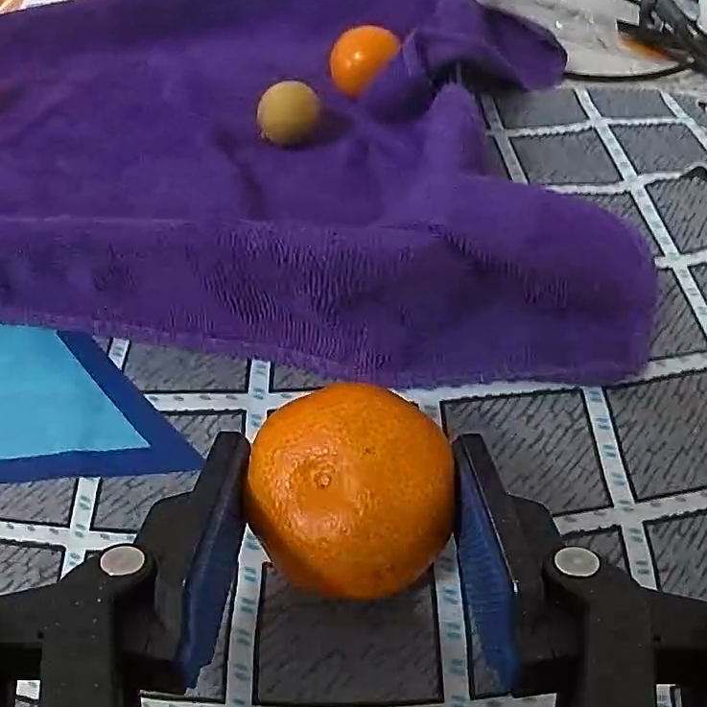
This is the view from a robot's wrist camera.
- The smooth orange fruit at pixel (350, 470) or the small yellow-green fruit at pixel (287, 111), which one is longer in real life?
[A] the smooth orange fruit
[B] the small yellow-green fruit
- [A] the smooth orange fruit
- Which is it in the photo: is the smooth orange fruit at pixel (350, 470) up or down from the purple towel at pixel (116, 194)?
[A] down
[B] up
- [A] down
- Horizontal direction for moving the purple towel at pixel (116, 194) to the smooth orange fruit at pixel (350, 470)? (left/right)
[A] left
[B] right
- [B] right
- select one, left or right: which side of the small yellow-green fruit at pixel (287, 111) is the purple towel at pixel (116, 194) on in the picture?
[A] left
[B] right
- [A] left
